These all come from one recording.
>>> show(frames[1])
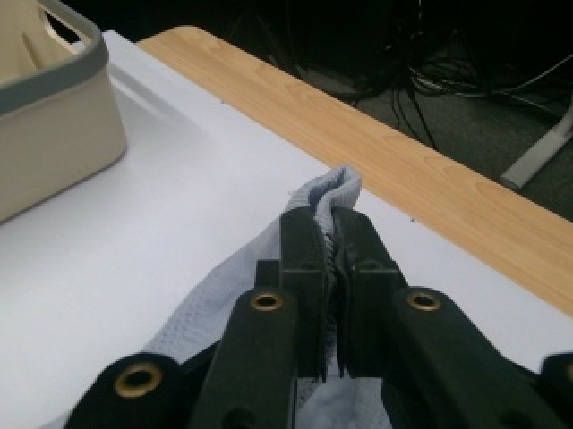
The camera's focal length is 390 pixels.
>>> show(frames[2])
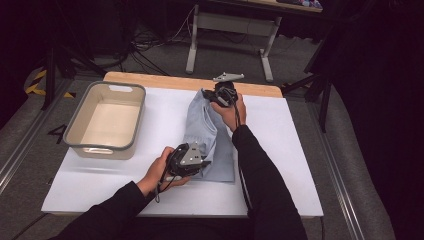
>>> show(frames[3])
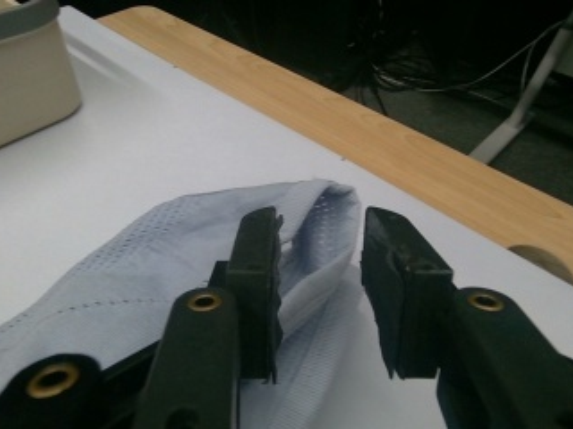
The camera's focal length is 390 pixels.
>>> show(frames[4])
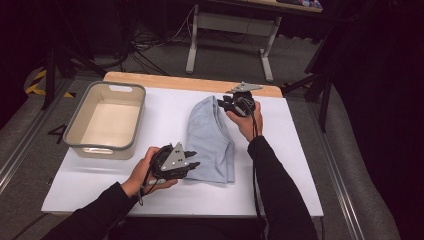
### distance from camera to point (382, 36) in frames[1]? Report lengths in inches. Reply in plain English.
Roughly 53.8 in.

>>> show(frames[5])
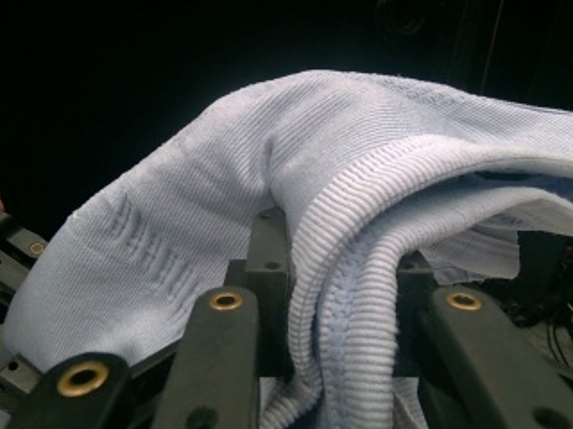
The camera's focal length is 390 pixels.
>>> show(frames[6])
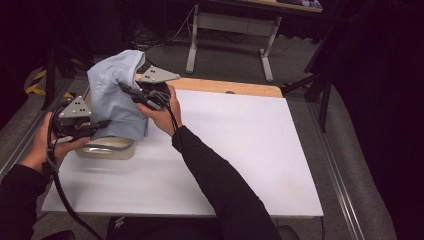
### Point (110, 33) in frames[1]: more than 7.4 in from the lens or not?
Yes

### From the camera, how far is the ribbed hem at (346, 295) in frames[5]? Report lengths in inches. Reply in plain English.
Roughly 3.1 in from the viewpoint.

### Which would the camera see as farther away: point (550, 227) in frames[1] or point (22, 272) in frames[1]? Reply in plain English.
point (550, 227) in frames[1]

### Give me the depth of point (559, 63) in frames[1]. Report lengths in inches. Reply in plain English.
The depth is 51.6 in.

